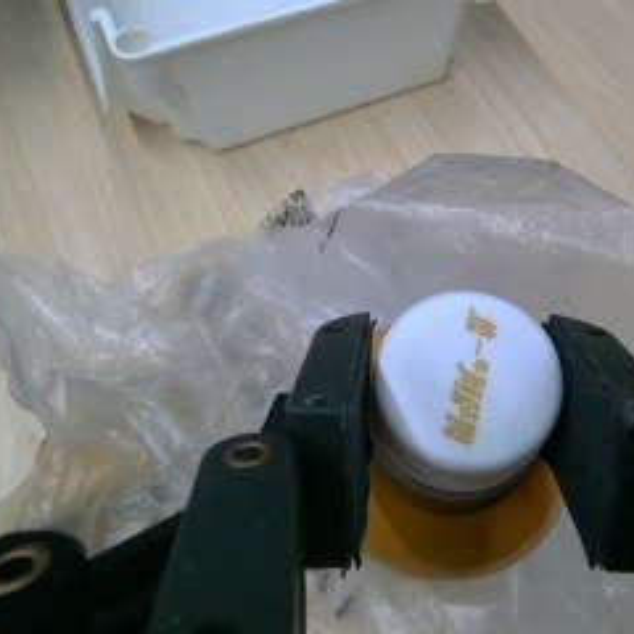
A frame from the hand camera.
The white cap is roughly 0.03 meters across.
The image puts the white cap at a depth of 0.09 meters.
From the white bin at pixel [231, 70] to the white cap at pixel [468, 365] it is 0.23 meters.
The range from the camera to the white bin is 0.27 meters.
